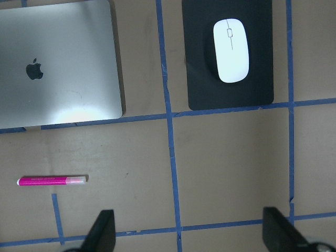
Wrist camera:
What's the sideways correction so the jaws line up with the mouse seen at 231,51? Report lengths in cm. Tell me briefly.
About 9.8 cm right.
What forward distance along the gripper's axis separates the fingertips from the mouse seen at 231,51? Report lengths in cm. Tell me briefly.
Approximately 29.6 cm.
